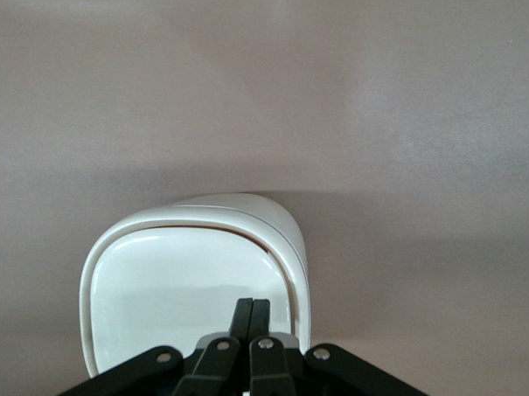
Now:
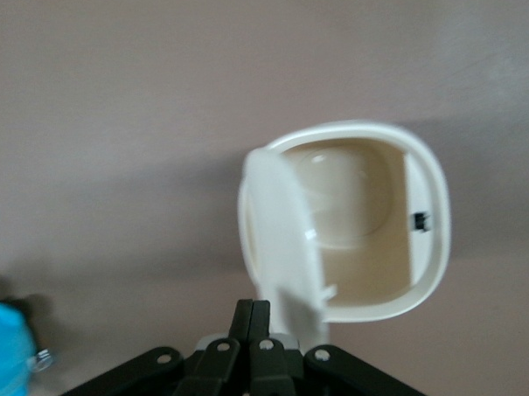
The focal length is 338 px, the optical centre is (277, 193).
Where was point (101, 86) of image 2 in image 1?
out of view
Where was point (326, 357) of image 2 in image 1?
on the gripper
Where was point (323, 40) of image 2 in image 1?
[231, 95]
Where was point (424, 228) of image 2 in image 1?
hidden
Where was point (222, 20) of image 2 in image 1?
[128, 58]
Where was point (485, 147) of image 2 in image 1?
[386, 226]
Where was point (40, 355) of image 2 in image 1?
out of view
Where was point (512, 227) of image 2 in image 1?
[407, 311]
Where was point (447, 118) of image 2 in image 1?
[350, 192]
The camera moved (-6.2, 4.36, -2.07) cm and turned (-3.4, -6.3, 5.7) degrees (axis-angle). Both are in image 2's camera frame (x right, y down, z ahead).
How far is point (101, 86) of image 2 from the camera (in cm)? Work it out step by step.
Match in image 1: out of view, so can't triangulate
Depth by eye ≈ 38.0 cm
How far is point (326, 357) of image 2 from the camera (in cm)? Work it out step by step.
Match in image 1: it moves with the camera, so can't triangulate
Depth by eye ≈ 10.0 cm
